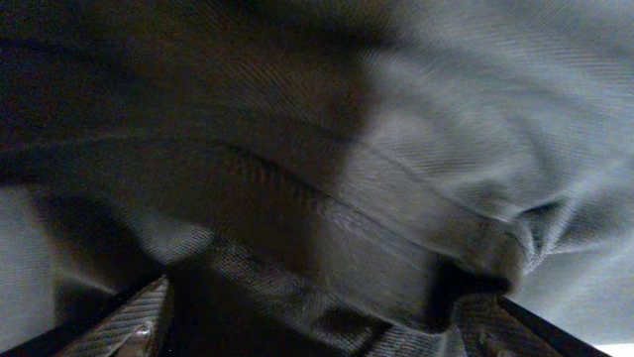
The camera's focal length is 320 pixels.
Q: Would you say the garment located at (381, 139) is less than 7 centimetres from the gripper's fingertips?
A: yep
